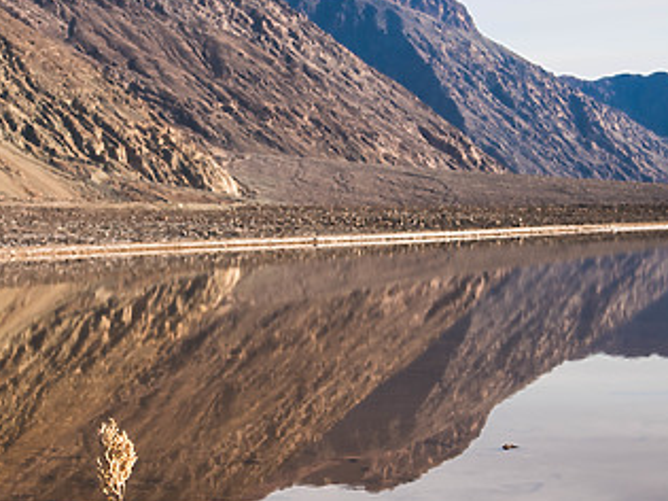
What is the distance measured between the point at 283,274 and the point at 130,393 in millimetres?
23099

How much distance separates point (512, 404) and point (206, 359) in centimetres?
498

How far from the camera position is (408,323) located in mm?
24038

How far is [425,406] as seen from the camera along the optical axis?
15.0 m

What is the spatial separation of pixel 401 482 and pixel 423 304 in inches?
681

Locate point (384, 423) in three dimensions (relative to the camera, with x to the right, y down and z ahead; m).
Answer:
(0.56, 1.95, 13.82)

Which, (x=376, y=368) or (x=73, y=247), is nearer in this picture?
(x=376, y=368)

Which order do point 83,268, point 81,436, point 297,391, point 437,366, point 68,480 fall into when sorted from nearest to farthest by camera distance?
point 68,480
point 81,436
point 297,391
point 437,366
point 83,268

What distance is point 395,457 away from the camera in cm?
1209

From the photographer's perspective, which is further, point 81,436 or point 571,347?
point 571,347

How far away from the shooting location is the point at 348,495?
34.1 ft

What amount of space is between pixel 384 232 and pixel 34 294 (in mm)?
38585

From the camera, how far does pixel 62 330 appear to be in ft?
72.1

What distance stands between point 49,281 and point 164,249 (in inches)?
657

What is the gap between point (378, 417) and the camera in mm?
14174

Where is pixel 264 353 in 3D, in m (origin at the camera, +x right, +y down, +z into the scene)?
(-1.12, 1.64, 19.24)

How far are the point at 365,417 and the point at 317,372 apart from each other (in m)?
3.29

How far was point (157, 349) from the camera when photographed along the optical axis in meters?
19.5

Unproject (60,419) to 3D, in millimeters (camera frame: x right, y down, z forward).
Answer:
(-3079, 1909, 13394)

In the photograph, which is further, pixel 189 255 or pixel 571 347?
pixel 189 255

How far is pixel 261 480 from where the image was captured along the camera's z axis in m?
10.8

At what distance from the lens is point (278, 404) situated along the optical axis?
14.7 meters

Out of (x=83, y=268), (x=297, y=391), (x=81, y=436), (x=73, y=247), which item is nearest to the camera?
(x=81, y=436)
